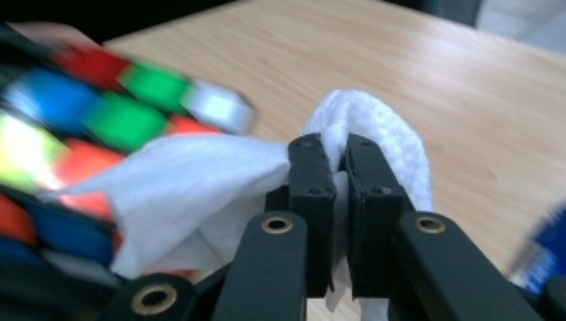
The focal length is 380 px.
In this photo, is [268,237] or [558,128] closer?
[268,237]

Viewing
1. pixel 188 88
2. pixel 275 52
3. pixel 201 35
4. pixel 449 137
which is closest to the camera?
pixel 188 88

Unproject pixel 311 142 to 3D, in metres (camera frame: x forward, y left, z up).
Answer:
(0.099, -0.008, 0.005)

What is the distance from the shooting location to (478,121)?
1.020 feet

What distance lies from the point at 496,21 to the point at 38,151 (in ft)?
7.942

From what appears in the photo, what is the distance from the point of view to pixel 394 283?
0.074 meters

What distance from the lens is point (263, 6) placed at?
52.9 cm

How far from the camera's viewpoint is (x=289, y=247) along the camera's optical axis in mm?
64

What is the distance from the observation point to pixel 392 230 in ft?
0.239

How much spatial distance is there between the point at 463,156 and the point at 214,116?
226 mm

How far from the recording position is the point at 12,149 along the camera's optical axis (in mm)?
84

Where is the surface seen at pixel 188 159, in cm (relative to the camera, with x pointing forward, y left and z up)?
(10.3, 2.5, 0.0)

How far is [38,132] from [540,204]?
0.276 m

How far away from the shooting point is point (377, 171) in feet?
0.270

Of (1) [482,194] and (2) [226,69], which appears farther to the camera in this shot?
(2) [226,69]

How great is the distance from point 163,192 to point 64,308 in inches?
1.41

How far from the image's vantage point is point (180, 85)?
121 millimetres
